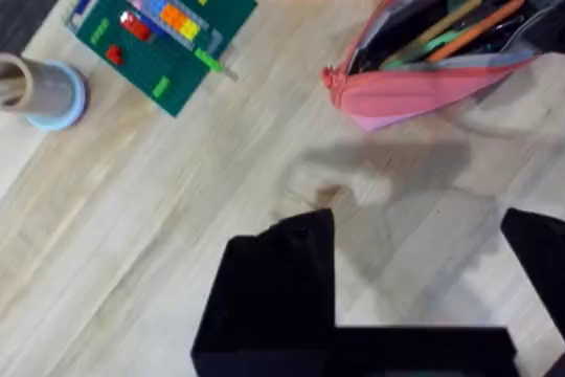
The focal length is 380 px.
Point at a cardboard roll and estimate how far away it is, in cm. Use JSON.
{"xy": [37, 89], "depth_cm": 39.3}
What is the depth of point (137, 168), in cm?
44.7
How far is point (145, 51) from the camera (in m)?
0.439
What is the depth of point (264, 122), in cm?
42.9
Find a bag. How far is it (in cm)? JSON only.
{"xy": [417, 89], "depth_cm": 33.8}
